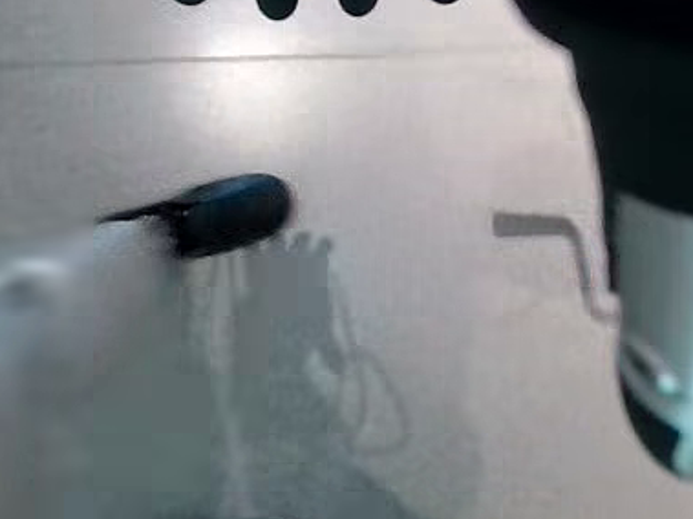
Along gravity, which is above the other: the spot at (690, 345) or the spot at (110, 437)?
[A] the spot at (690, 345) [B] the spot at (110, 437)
[A]
